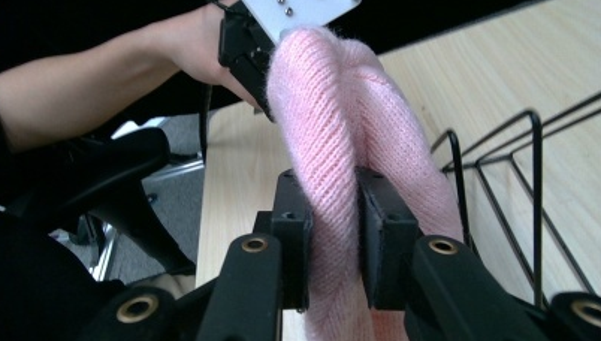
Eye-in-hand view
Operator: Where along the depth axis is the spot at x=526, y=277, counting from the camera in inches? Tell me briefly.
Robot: It's 10.0 in away.
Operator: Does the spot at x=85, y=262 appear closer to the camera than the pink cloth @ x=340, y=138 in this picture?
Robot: No
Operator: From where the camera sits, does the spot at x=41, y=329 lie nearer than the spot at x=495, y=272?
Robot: No
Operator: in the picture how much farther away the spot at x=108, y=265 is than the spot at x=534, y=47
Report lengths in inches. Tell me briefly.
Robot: 34.3 in more distance.
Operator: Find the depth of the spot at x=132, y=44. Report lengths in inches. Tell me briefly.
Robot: 11.0 in or so.
